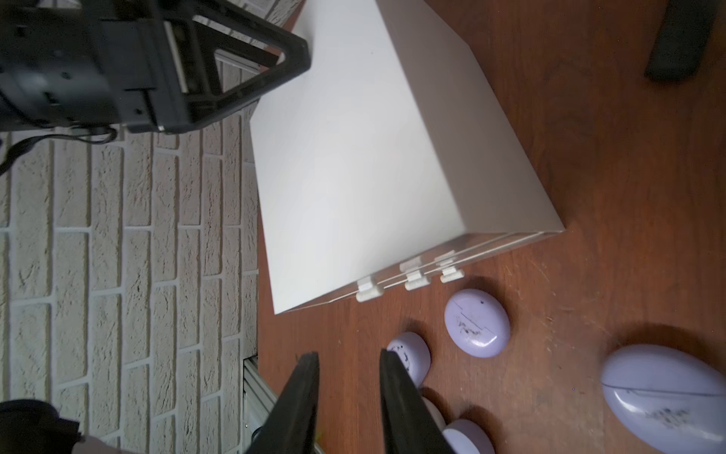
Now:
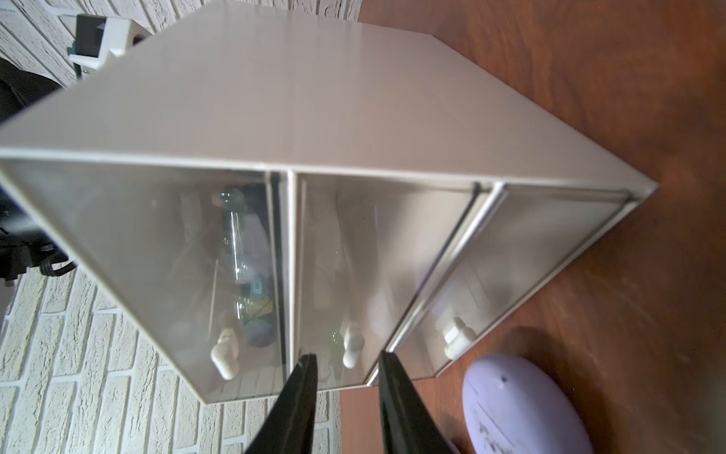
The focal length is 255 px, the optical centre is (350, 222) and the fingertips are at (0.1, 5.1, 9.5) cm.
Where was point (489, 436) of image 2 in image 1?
[465, 327]
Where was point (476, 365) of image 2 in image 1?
[461, 295]
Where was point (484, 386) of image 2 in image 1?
[468, 305]
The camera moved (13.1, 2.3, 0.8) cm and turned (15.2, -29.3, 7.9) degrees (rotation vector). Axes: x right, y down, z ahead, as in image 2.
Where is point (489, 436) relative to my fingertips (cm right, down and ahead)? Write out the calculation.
In image 1: (465, 327)
Lens distortion: small
Corrected for the turn = (465, 327) rotated by (-15.2, 29.3, -7.9) degrees = (806, 481)
Parallax in x = 806 - 489 = 317 px
Pixels from centre = 806 - 350 = 456 px
Depth = (focal length · move right - pixels from centre · move ahead) / parallax = (255 · 13.1 - 456 · 0.8) / 317 = (3340.5 - 364.8) / 317 = 2975.7 / 317 = 9.4 cm
Right of the camera ≈ 5.2 cm
Down from the camera ≈ 7.4 cm
Offset = (right, down, depth) - fingertips = (5.2, 7.4, 9.4) - (0.1, 5.1, 9.5) = (5.1, 2.3, -0.1) cm
Is that point where the fingertips would close? no
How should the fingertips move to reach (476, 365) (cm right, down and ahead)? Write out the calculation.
In image 1: (461, 295)
Lens distortion: small
Corrected for the turn = (461, 295) rotated by (-15.2, 29.3, -7.9) degrees = (761, 408)
Parallax in x = 761 - 476 = 285 px
Pixels from centre = 761 - 350 = 411 px
Depth = (focal length · move right - pixels from centre · move ahead) / parallax = (255 · 13.1 - 411 · 0.8) / 285 = (3340.5 - 328.8) / 285 = 3011.7 / 285 = 10.6 cm
Right of the camera ≈ 5.2 cm
Down from the camera ≈ 5.6 cm
Offset = (right, down, depth) - fingertips = (5.2, 5.6, 10.6) - (0.1, 5.1, 9.5) = (5.1, 0.5, 1.1) cm
Is that point where the fingertips would close? no
